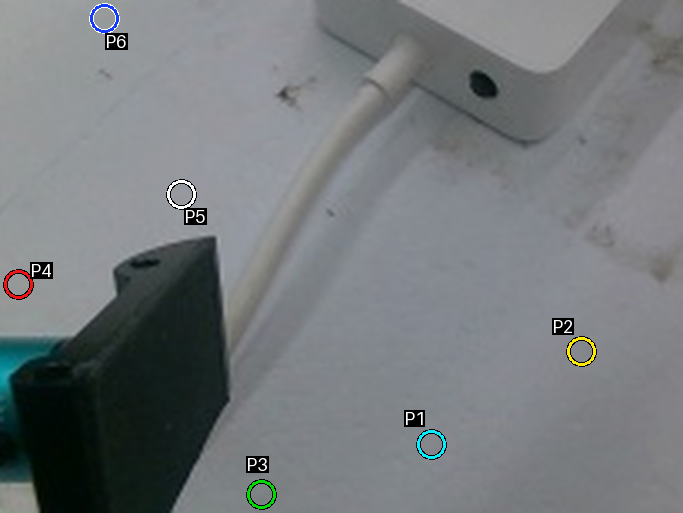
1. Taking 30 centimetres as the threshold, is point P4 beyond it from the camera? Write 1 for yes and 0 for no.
0
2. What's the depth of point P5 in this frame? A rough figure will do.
About 21 centimetres.
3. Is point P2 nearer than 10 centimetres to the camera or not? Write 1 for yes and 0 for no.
0
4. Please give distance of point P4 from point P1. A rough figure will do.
About 12 centimetres.
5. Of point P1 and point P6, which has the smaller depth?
Point P1.
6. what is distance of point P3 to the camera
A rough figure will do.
About 17 centimetres.
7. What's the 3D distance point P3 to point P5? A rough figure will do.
About 9 centimetres.
